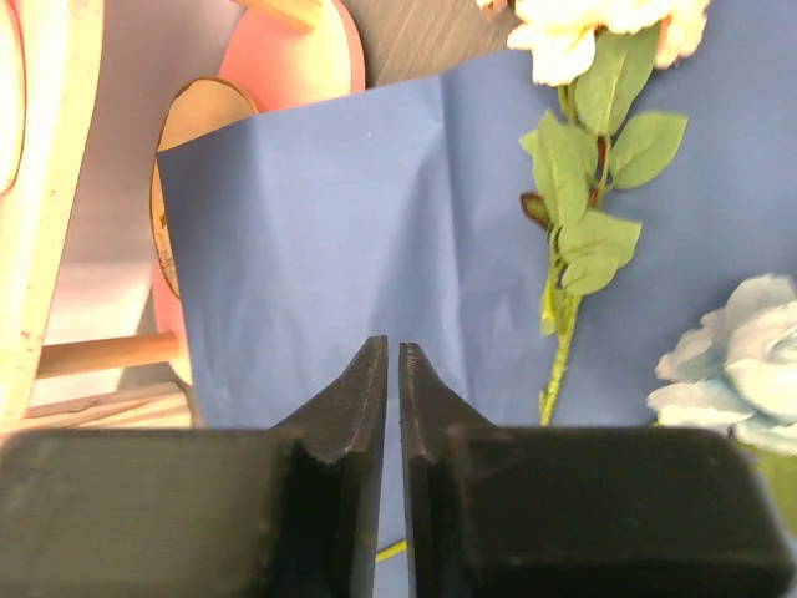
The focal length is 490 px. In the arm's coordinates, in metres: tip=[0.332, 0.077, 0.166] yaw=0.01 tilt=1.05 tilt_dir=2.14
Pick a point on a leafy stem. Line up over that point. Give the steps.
Leafy stem: at (561, 336)
Spot straight below the gripper: (586, 324)
Offset right in the picture ≈ -0.009 m
Offset up in the picture ≈ -0.006 m
Picture right, in the arm's axes = (cos(yaw), sin(yaw)) = (cos(0.01), sin(0.01)) = (1.000, 0.010)
Picture up, in the arm's axes = (-sin(yaw), cos(yaw)) = (-0.010, 1.000)
Move = offset right × picture right + offset up × picture up = -0.009 × (1.000, 0.010) + (-0.006) × (-0.010, 1.000) = (-0.009, -0.006) m
New position = tip + move = (0.332, 0.077) + (-0.009, -0.006) = (0.323, 0.071) m
Length of the move = √((-0.009)² + (-0.006)²) = 0.011 m
Already lined up (within 0.02 m)? 0.011 < 0.02, so yes
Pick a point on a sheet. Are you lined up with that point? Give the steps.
Sheet: at (361, 262)
Spot straight below the gripper: (586, 324)
Offset right in the picture ≈ -0.154 m
Offset up in the picture ≈ 0.035 m
Picture right, in the arm's axes = (cos(yaw), sin(yaw)) = (cos(0.01), sin(0.01)) = (1.000, 0.010)
Picture up, in the arm's axes = (-sin(yaw), cos(yaw)) = (-0.010, 1.000)
Move = offset right × picture right + offset up × picture up = -0.154 × (1.000, 0.010) + 0.035 × (-0.010, 1.000) = (-0.154, 0.033) m
New position = tip + move = (0.332, 0.077) + (-0.154, 0.033) = (0.178, 0.110) m
Length of the move = √((-0.154)² + 0.033²) = 0.157 m
Lined up (within 0.02 m)? 0.157 ≥ 0.02, so no
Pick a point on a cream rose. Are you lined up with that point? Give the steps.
Cream rose: at (597, 21)
Spot straight below the gripper: (586, 324)
Offset right in the picture ≈ 0.015 m
Offset up in the picture ≈ 0.140 m
Picture right, in the arm's axes = (cos(yaw), sin(yaw)) = (cos(0.01), sin(0.01)) = (1.000, 0.010)
Picture up, in the arm's axes = (-sin(yaw), cos(yaw)) = (-0.010, 1.000)
Move = offset right × picture right + offset up × picture up = 0.015 × (1.000, 0.010) + 0.140 × (-0.010, 1.000) = (0.014, 0.140) m
New position = tip + move = (0.332, 0.077) + (0.014, 0.140) = (0.346, 0.217) m
Length of the move = √(0.014² + 0.140²) = 0.141 m
Lined up (within 0.02 m)? 0.141 ≥ 0.02, so no
